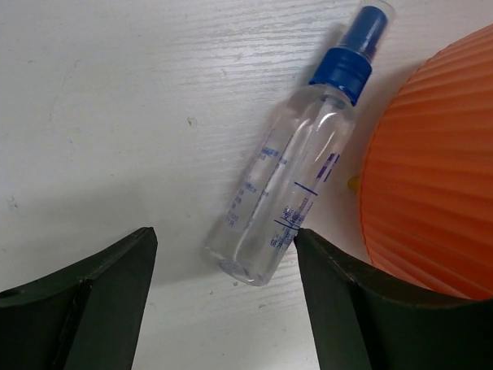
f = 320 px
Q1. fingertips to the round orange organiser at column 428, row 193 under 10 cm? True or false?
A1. true

